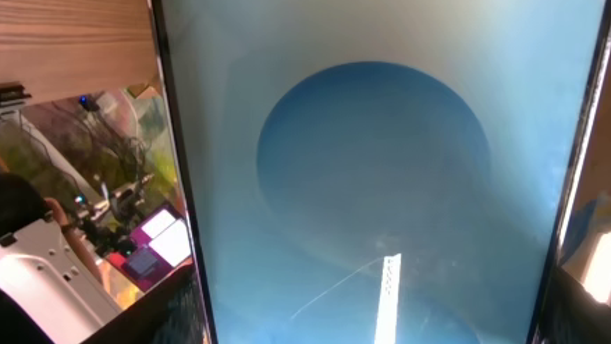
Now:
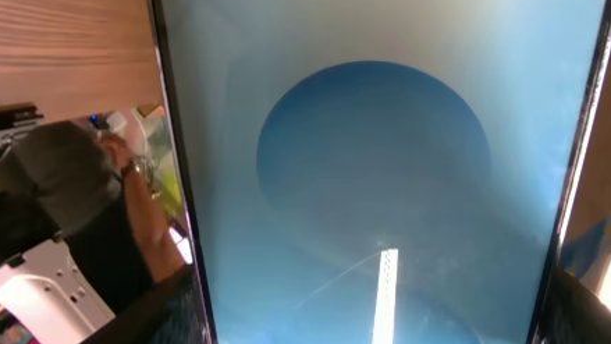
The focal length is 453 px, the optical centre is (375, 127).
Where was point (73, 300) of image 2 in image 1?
[66, 278]
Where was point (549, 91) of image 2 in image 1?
moved
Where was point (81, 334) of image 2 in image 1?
[77, 315]
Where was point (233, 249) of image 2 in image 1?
moved
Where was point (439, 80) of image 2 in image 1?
moved
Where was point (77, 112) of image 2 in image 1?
[65, 92]
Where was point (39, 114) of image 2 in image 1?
[27, 94]
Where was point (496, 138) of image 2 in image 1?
moved
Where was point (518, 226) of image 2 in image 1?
moved
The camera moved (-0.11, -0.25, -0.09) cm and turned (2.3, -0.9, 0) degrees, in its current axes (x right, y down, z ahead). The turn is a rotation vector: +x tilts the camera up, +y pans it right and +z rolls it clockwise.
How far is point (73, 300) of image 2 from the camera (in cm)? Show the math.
Same point in image 1: (66, 278)
Lens distortion: small
With the camera's turn undone = (66, 278) rotated by (-2.3, 0.9, 0) degrees = (72, 297)
Shift in y = 297 − 300 = -3 px, too small to triangulate
Estimated depth ≈ 45.5 cm
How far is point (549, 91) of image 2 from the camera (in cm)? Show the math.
Same point in image 1: it moved, so can't triangulate
Estimated depth ≈ 7.5 cm
